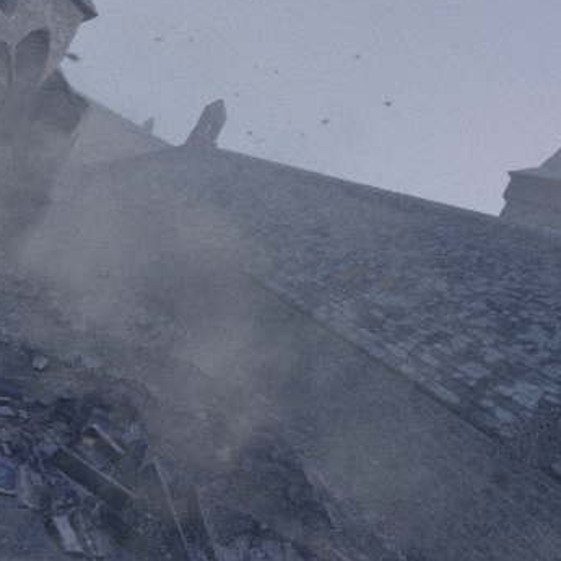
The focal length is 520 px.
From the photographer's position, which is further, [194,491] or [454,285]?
[454,285]

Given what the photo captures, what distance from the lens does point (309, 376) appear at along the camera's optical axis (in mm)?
14780

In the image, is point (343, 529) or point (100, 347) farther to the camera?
point (100, 347)

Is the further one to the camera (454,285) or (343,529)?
(454,285)

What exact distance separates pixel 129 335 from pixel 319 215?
39.2ft

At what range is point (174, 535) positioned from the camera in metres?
6.60

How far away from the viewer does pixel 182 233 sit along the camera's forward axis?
24.4 m

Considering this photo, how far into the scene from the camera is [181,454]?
8944 millimetres

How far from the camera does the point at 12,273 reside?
13.5 m

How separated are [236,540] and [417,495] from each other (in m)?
5.29

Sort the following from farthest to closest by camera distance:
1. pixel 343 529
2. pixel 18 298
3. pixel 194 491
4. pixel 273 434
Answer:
pixel 18 298 > pixel 273 434 > pixel 343 529 > pixel 194 491

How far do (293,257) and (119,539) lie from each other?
45.4ft

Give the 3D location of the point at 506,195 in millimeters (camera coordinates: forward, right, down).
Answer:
(32239, 14633, -5408)

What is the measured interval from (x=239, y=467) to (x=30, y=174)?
10.9 m

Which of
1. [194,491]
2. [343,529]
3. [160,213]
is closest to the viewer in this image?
[194,491]

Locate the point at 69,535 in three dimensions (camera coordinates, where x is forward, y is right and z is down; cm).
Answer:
(613, -236, 291)

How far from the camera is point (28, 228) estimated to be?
51.1 ft

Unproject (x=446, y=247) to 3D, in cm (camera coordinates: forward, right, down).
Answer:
(1786, 592, -113)

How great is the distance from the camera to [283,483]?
8583 mm

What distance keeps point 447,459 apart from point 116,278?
14.0 m

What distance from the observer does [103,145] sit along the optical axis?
171ft

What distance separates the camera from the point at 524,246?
1693 centimetres

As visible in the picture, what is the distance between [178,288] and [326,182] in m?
10.4
